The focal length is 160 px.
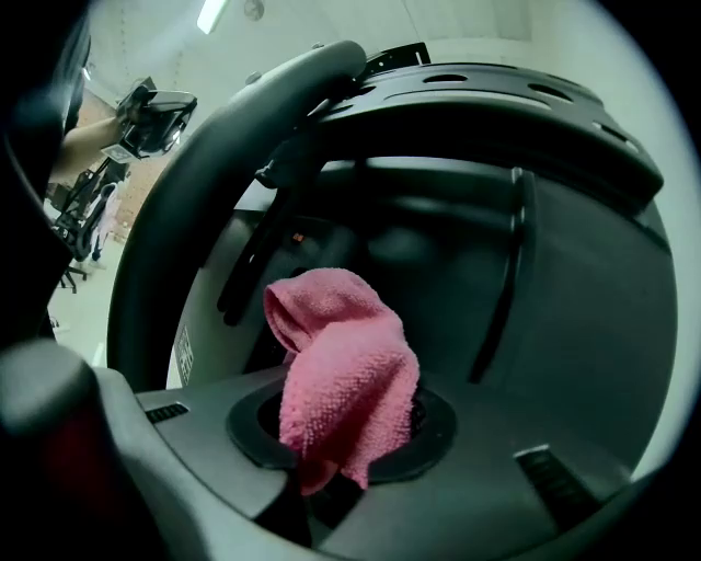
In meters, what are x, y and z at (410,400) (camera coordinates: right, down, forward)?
(0.028, 0.055, 0.063)

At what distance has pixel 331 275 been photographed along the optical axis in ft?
0.314

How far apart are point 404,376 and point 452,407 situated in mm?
25

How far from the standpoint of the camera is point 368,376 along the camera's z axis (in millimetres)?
64

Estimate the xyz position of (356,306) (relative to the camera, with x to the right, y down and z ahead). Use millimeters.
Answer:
(4, 14, 90)

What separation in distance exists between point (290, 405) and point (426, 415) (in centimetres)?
5.7

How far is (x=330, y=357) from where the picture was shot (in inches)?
2.66

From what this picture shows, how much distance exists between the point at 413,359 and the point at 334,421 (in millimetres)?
46

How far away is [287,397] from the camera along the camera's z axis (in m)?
0.061

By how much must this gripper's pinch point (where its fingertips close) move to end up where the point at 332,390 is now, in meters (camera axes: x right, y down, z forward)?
(0.000, -0.008, -0.047)

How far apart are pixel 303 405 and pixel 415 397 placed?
0.050m

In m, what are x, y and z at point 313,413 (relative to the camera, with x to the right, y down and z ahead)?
(-0.014, 0.054, 0.055)

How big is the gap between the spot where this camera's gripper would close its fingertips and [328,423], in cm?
5.1

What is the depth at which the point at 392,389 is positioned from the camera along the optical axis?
6.7 cm

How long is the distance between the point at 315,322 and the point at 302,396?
0.039 metres

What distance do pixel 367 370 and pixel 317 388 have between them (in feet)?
0.073

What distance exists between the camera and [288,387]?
0.064 metres

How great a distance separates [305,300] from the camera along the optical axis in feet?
0.297

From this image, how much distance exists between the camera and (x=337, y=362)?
0.216 ft

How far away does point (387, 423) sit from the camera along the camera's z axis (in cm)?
6.0
